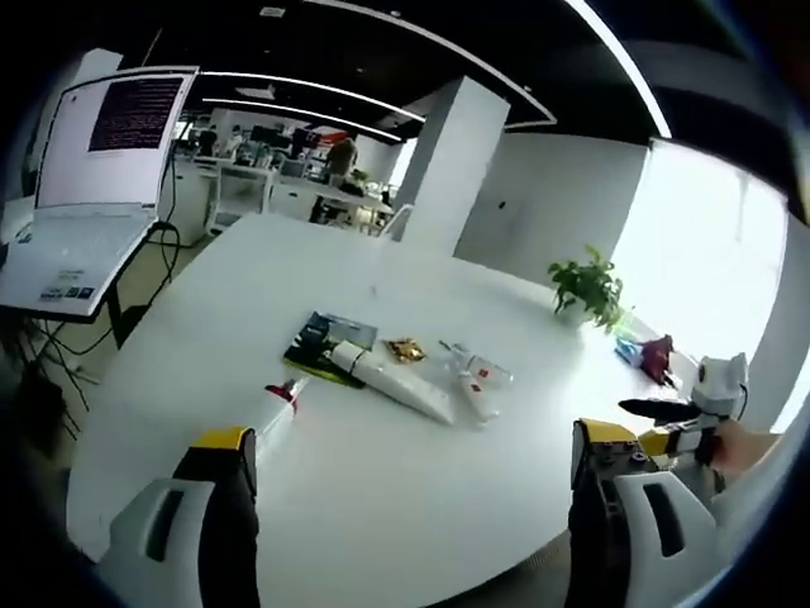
If the leafy potted plant located at (589,291) were in the middle of the frame, which direction, left or right, would the camera turn to put the white bottle located at (386,376) there instead?
a) right
b) left
Answer: b
Would a camera move just long enough to touch the leafy potted plant located at (589,291) be too short to touch the white bottle located at (386,376)?
a) yes
b) no
Answer: b
Suppose a toss meant for the white bottle located at (386,376) hit the leafy potted plant located at (589,291) instead. Did it go wide to the left or right of the target, as seen by the camera?
a) left
b) right
Answer: b
Is the claim 'the leafy potted plant located at (589,291) is nearer the camera than the white bottle located at (386,376)' false?
a) yes
b) no
Answer: a
